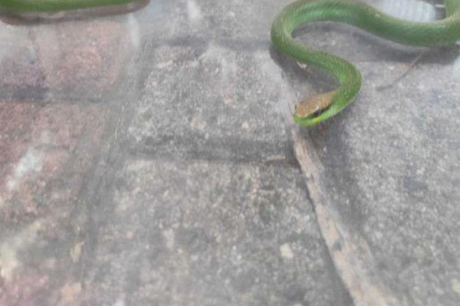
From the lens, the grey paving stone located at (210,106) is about 55.0 cm away.
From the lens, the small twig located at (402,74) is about 57.7 cm away.
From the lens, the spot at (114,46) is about 61.9 cm away.
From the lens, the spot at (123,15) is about 66.6 cm away.
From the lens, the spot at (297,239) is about 44.7 cm away.
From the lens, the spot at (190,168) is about 49.4 cm away.
